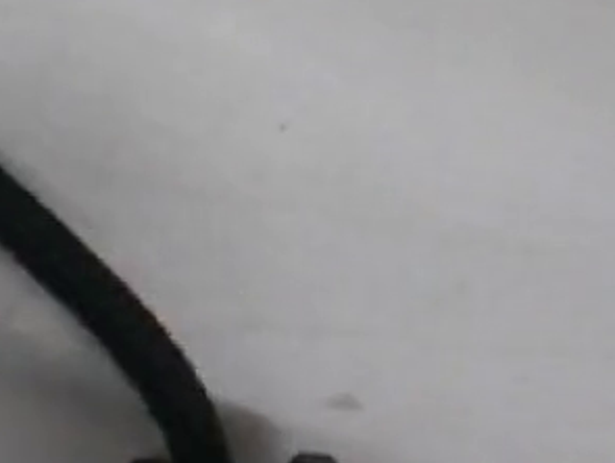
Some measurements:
Distance of pixel (244, 117) from camera < 6 cm? Answer yes or no. Answer: No.
Give me the depth of pixel (294, 80). Answer in cm. Answer in a sentence. Answer: The camera is 13.3 cm from pixel (294, 80).
Does pixel (11, 3) sit beyond the 10 cm mark from the camera? Answer yes or no. Answer: Yes.
What's the depth of pixel (269, 119) in this frame in cm? Tell me briefly. Answer: 13.2 cm.
